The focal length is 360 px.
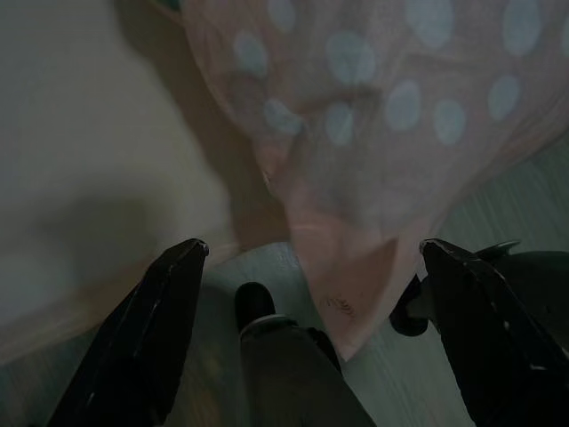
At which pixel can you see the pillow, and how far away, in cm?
[382, 132], 11.1 cm

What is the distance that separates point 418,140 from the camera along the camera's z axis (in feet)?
0.371

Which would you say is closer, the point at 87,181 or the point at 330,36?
the point at 330,36

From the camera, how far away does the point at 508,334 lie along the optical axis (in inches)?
2.72

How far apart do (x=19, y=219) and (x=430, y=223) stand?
21.4cm

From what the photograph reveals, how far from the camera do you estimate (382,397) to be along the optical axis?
626 millimetres

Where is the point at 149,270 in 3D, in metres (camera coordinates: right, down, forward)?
(-0.032, 0.014, 0.084)

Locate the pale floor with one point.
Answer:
(524, 195)

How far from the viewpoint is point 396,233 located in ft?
0.421

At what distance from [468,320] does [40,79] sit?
24.0 centimetres

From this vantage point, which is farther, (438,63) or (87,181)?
(87,181)

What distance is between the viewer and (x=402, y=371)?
634 millimetres

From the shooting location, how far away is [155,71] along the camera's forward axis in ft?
0.689

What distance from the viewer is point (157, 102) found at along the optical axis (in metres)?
0.211

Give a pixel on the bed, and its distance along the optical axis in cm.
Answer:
[80,159], 20.6 cm

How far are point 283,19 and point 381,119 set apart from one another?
0.142ft

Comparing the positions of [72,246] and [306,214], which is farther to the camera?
[72,246]

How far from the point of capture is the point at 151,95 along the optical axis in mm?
211

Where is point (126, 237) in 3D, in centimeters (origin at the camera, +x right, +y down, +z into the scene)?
(-9.6, 1.5, 21.7)

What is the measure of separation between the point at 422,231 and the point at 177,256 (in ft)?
0.291
